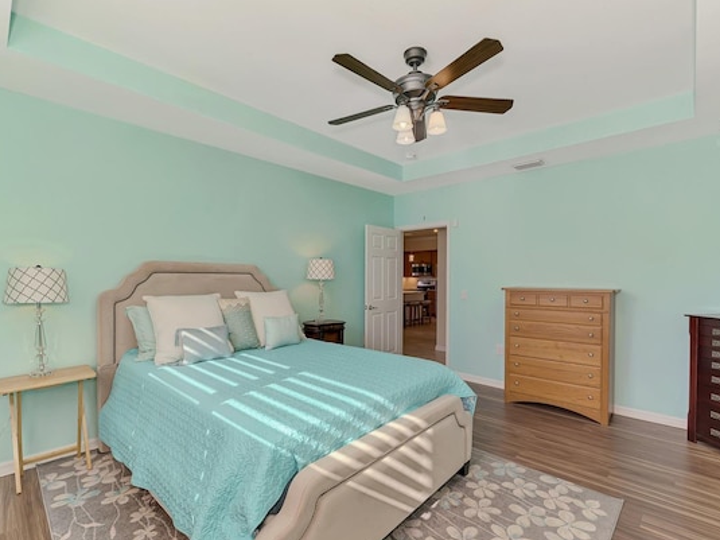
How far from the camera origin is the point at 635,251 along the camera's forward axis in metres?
3.74

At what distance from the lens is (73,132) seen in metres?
2.80

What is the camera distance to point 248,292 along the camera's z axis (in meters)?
3.56

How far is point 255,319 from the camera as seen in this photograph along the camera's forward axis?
336cm

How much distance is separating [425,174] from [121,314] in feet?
11.6

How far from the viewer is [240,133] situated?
3.26 m

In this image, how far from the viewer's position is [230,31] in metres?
2.24

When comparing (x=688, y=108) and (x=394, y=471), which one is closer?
(x=394, y=471)

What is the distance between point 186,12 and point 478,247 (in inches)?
153

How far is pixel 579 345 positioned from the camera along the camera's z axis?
362 centimetres

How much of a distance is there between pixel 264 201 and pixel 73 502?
9.53ft

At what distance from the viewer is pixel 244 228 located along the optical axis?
389 cm

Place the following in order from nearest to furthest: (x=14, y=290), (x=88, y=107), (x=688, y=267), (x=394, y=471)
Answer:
(x=394, y=471) < (x=14, y=290) < (x=88, y=107) < (x=688, y=267)

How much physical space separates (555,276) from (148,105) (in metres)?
4.21

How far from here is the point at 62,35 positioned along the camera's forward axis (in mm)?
2237

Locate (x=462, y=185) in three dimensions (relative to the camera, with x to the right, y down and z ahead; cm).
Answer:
(133, -110, 498)

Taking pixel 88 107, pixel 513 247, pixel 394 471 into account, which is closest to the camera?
pixel 394 471

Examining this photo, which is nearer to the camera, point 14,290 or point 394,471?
point 394,471

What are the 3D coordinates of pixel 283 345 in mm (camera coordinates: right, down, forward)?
(-674, 662, 3289)

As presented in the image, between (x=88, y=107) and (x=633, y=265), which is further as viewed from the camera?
(x=633, y=265)

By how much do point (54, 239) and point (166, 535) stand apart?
217 centimetres

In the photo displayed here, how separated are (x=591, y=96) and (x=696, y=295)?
202cm

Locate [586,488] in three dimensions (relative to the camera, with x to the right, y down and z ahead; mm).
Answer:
(1446, 1398, 2439)
